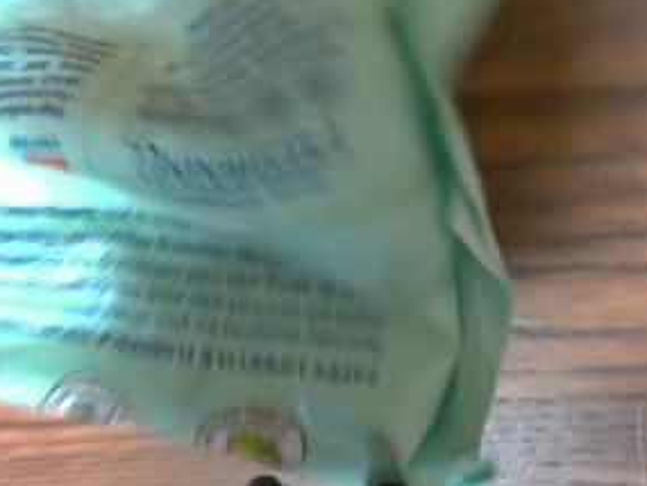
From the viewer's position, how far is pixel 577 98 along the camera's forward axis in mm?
100

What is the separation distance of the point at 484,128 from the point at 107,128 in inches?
2.12

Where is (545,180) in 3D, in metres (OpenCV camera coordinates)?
(0.032, -0.009, 0.105)

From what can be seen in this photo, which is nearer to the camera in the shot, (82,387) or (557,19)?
(557,19)

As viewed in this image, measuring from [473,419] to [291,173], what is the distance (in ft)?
0.158

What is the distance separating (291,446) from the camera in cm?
11.5

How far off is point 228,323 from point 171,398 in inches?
0.63

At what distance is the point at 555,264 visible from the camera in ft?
0.357

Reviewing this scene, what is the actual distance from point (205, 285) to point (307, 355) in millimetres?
19

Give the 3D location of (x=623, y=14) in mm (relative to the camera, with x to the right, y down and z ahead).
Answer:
(39, -30, 95)

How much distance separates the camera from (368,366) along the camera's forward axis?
0.364 ft

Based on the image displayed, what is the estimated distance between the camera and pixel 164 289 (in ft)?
0.378

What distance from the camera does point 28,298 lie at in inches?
4.73

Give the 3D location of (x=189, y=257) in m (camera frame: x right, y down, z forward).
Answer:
(-0.020, 0.002, 0.113)

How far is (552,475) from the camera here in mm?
122

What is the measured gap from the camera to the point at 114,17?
106mm

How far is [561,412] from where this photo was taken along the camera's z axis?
117 millimetres
